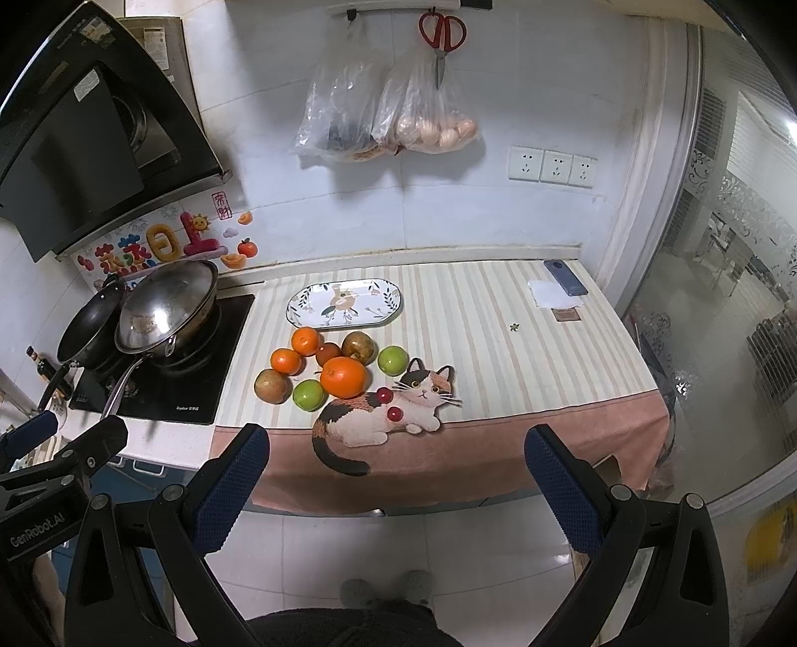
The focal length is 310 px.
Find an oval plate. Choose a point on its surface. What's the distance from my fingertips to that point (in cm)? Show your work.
Where the fingertips would meet: pixel (399, 422), depth ≈ 12.9 cm
Oval plate: pixel (363, 302), depth ≈ 73.1 cm
Forward = object depth - fingertip depth = 73.1 - 12.9 = 60.2 cm
Right of the fingertips ≈ -8.0 cm
Down from the fingertips ≈ -12.2 cm
Straight-line distance = sqrt(forward^2 + right^2 + down^2) = sqrt(60.2^2 + (-8.0)^2 + (-12.2)^2) = 61.9 cm
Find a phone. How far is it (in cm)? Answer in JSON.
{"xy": [563, 274], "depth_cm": 76.8}
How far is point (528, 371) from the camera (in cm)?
58.1
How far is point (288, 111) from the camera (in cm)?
49.2
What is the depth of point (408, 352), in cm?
63.3
